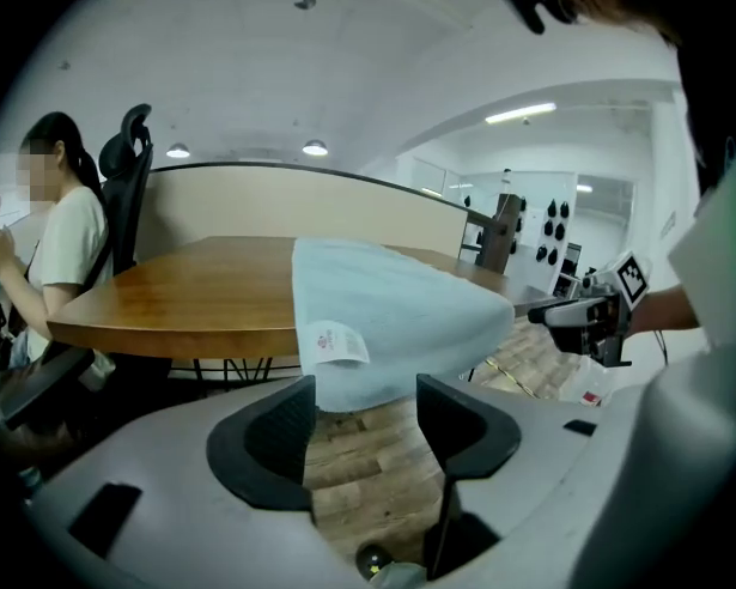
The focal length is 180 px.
1. Which of the spot at x=233, y=311 and the spot at x=205, y=259 is at the front, depth-wise?
The spot at x=233, y=311 is closest.
2. How far back from the lens is the spot at x=217, y=210 in centimeters?
Maybe 49.0 cm.
3. From where the camera is, is the spot at x=430, y=360 the more distant one compared to the spot at x=213, y=352?
Yes.
